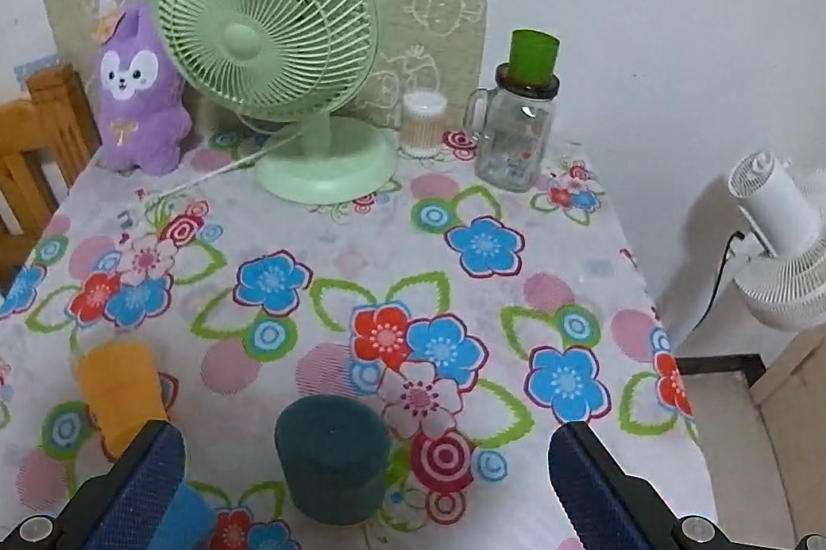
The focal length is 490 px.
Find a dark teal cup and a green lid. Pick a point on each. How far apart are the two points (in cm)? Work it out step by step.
Dark teal cup: at (331, 442), depth: about 25.0 cm
Green lid: at (534, 51), depth: about 43.7 cm
Offset in the image plane: about 37.8 cm
Depth offset = 43.7 - 25.0 = 18.7 cm
Distance = sqrt(offset in the image plane^2 + depth offset^2) = sqrt(37.8^2 + 18.7^2) = 42.2 cm
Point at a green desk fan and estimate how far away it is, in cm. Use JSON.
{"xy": [265, 5], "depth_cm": 32.7}
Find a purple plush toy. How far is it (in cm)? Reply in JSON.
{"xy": [146, 120], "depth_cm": 53.4}
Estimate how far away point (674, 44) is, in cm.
51.8
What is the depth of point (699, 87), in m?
0.562
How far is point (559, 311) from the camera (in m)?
0.442
